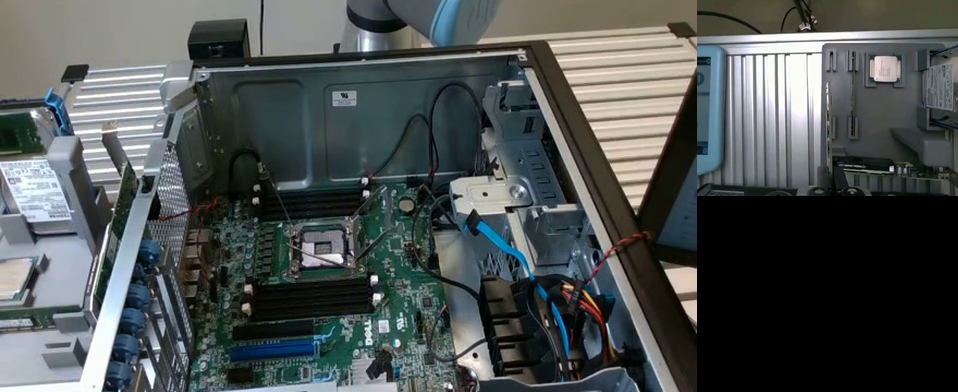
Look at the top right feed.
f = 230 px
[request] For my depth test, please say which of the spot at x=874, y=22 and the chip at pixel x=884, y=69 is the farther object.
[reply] The spot at x=874, y=22.
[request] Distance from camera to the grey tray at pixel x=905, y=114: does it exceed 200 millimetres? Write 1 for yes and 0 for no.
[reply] 1
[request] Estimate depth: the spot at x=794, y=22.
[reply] Approximately 122.0 centimetres.
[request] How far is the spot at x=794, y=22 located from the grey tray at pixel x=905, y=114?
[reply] Approximately 98.9 centimetres.
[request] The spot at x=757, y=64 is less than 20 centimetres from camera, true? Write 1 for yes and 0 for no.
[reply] 0
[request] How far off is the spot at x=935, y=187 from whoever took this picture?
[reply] Approximately 40.1 centimetres.
